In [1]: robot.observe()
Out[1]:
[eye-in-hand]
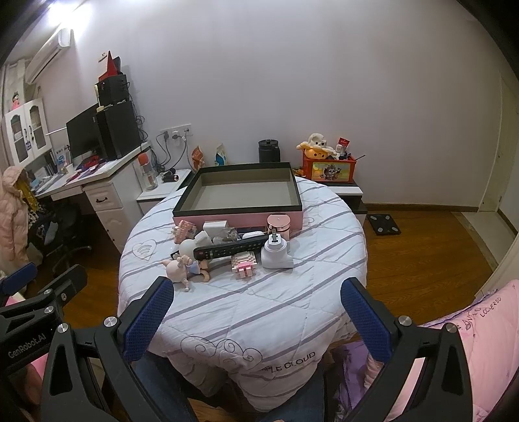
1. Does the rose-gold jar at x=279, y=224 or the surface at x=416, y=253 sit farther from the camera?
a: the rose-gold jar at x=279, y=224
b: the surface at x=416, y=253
b
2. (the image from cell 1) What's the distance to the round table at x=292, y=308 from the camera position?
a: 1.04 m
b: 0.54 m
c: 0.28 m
c
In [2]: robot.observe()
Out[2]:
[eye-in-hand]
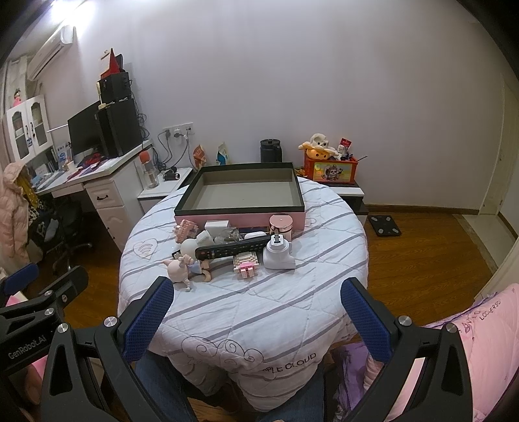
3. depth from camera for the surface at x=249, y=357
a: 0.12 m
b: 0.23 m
b
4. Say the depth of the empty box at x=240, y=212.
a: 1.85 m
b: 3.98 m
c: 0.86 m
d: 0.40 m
d
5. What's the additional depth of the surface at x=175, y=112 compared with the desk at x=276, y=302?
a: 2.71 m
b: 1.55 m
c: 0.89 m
c
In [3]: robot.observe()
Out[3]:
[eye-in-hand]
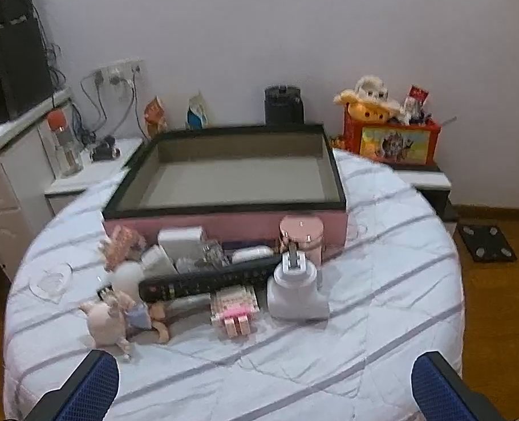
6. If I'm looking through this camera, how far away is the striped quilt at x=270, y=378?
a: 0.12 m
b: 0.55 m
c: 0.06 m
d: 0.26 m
d
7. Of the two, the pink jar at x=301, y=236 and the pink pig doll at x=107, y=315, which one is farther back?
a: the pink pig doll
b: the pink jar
b
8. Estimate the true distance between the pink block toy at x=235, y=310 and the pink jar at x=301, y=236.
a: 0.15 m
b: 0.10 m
b
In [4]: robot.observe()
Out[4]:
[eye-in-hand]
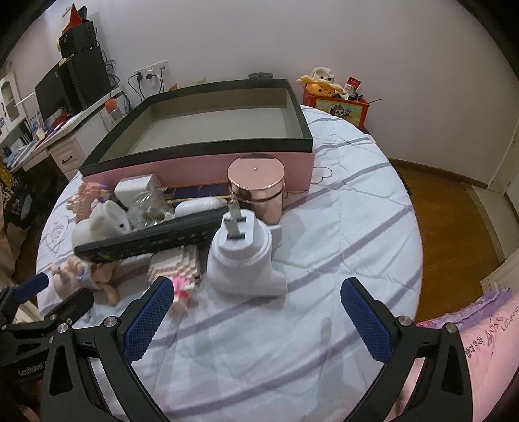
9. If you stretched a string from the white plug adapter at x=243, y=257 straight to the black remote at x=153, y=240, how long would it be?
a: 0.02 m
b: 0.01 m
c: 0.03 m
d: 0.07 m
d
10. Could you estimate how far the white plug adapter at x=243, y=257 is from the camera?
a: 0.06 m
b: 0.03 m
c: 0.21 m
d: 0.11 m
d
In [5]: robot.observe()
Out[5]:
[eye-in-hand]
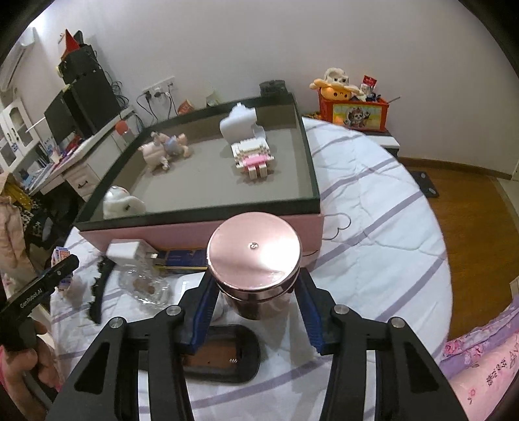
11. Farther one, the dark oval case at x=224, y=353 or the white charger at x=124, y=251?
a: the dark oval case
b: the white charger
b
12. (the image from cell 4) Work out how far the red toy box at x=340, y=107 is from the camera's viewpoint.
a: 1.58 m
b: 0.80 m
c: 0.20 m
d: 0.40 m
b
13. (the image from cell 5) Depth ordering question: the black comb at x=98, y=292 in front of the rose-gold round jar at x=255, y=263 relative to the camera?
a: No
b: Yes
a
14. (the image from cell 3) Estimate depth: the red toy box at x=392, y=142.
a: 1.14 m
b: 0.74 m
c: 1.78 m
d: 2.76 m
a
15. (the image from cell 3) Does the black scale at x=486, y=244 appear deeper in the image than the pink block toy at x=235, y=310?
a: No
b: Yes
b
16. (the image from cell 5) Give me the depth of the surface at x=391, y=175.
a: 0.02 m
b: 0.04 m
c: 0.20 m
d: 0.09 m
c
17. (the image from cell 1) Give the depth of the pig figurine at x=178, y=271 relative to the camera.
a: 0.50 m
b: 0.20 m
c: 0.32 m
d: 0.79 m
c
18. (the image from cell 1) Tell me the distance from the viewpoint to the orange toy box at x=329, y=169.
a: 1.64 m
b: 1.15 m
b
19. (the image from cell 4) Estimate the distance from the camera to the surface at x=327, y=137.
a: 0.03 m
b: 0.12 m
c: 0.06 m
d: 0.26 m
d
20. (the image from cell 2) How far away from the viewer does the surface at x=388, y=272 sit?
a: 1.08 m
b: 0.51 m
a
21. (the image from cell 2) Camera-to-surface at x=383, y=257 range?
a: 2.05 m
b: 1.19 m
b
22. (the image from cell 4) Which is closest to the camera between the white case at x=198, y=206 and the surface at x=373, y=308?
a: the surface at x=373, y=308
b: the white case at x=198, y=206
a
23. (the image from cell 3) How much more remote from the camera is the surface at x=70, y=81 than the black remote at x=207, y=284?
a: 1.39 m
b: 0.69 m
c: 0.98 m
c
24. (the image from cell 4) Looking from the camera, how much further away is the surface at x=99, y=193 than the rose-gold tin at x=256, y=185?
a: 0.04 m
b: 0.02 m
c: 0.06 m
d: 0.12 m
a
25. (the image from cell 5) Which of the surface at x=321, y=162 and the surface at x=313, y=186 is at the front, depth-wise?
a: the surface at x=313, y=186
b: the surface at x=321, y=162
a
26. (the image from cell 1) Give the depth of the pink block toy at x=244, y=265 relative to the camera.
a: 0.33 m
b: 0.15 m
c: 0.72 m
a
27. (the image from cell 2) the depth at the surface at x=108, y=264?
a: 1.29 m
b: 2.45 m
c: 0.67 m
a
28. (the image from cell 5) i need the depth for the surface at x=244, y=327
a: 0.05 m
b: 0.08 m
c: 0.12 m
c
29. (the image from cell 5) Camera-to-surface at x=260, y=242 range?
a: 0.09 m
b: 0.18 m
a
